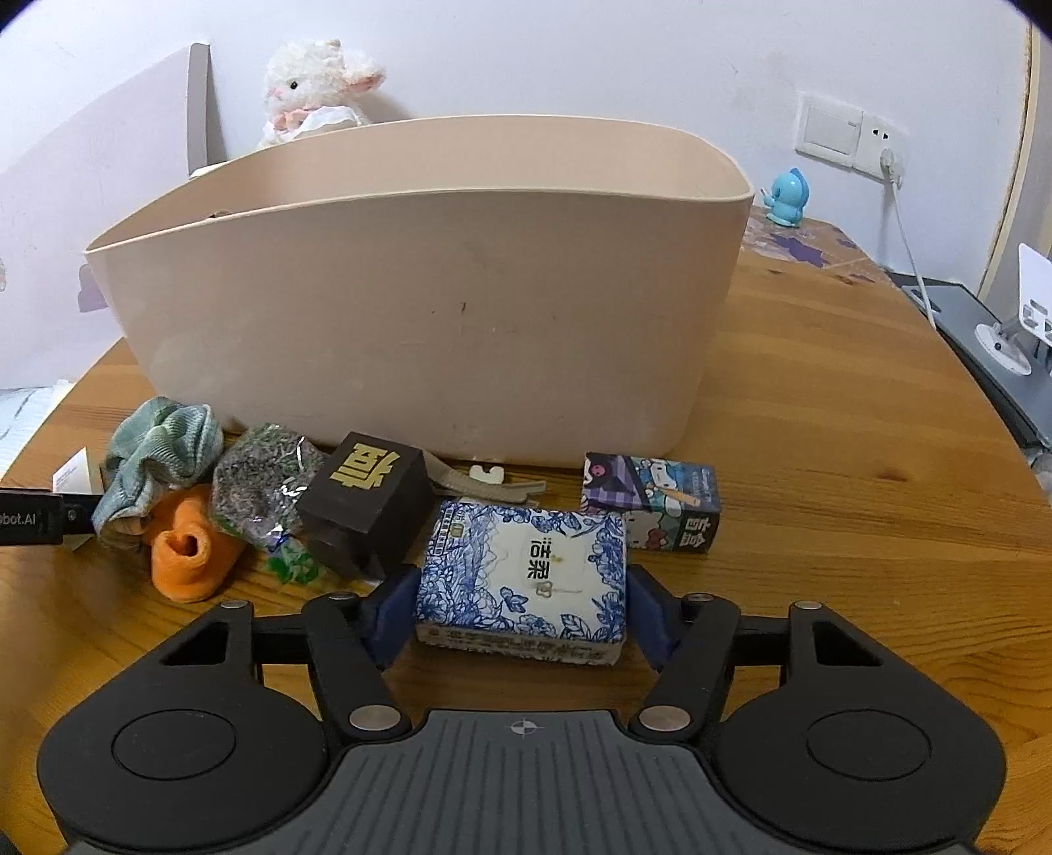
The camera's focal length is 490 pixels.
To get the beige bin at (461, 286) onto the dark box at (367, 506), is the required image direction down or up?
Down.
With the blue-patterned box at (531, 583) as the reference, is the dark box at (367, 506) to its left or right in the image?
Left.
The small cartoon-printed box at (666, 500) needs to end up where the beige bin at (461, 286) is; how far left/right, up/down and forward/back should it go by the camera's axes? (in cm)
6.6 centimeters left, 6.2 centimeters up and 3.1 centimeters back.
Considering only the image's vertical axis, to reach the beige bin at (461, 286), which way does the blue-patterned box at (531, 583) need to move?
Up.
Is the width of the blue-patterned box at (531, 583) too great for fingers that open to 13 centimeters?
No.
